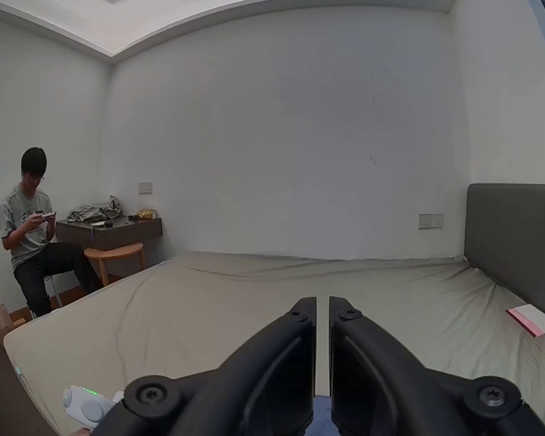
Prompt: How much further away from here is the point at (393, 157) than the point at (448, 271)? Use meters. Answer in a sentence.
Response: It's 0.23 m farther away.

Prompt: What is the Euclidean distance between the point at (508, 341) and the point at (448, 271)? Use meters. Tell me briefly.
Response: About 0.68 m apart.

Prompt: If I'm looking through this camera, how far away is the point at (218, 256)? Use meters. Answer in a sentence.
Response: It's 1.63 m away.

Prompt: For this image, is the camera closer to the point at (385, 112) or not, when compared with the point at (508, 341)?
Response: no

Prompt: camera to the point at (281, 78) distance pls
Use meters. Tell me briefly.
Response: Approximately 1.42 m.

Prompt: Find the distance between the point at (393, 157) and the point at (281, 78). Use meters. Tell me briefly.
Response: Looks like 0.91 m.

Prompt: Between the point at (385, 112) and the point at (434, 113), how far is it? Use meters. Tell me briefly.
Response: approx 0.34 m

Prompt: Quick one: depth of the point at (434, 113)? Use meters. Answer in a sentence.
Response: The depth is 1.15 m.

